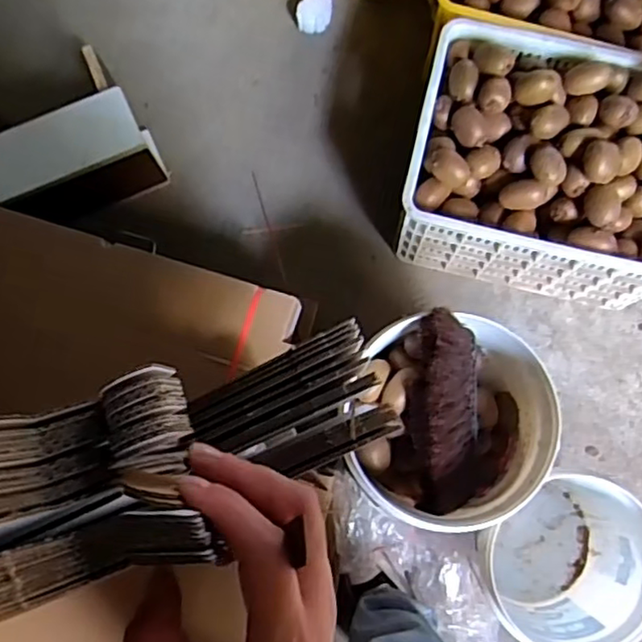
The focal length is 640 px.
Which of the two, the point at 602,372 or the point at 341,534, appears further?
the point at 602,372

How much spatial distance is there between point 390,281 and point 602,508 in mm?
540

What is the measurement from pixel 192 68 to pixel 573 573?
1.189m

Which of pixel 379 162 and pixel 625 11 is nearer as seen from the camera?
pixel 625 11

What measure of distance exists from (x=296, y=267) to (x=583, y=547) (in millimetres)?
728

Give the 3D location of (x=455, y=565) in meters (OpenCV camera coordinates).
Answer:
(0.214, 0.390, 1.006)

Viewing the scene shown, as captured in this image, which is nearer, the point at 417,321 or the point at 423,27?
the point at 417,321

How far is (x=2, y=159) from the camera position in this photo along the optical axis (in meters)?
1.076

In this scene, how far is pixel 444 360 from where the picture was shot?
2.870 ft

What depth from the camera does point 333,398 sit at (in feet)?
1.390

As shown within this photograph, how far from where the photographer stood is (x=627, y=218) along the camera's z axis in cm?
99.8

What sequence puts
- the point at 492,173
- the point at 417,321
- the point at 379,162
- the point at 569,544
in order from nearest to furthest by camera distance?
the point at 417,321 < the point at 492,173 < the point at 569,544 < the point at 379,162

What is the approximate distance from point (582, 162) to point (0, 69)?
1.107 metres

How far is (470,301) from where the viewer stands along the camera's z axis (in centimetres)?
121.5

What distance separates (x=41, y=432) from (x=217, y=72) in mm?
1172

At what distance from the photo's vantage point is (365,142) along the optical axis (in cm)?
126.2

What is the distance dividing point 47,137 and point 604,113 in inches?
34.78

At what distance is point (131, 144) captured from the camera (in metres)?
1.104

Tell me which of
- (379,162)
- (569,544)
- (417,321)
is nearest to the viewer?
(417,321)

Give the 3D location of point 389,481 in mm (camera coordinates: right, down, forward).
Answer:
(115, 270, 1070)

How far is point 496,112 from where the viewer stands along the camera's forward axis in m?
0.981

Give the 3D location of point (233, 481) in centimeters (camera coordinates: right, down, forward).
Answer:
(-3.4, 6.3, 25.3)

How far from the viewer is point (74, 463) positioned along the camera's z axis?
23.9 centimetres
